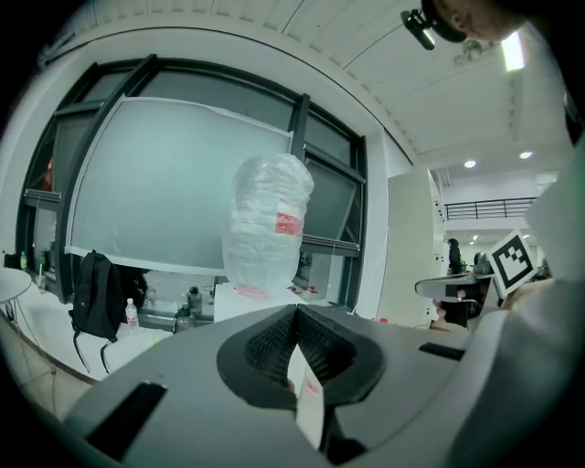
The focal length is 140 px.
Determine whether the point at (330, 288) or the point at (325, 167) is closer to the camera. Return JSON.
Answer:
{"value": "point at (325, 167)"}
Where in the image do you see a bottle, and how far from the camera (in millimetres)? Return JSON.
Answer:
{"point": [266, 224], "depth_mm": 367}
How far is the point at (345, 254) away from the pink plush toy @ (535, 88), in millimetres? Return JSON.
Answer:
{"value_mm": null}
